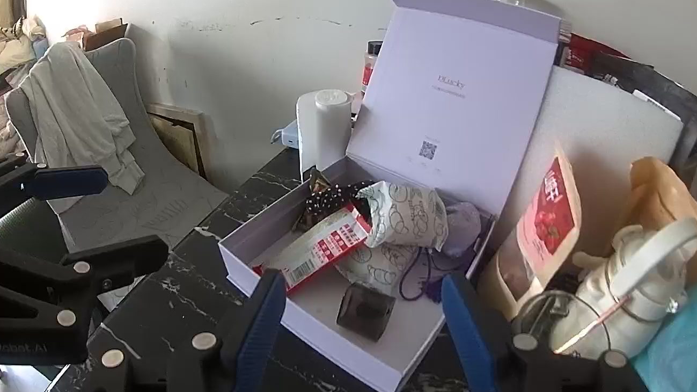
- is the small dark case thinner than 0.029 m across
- No
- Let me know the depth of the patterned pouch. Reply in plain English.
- The patterned pouch sits about 0.330 m away.
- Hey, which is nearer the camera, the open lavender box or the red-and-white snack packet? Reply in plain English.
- The open lavender box is in front.
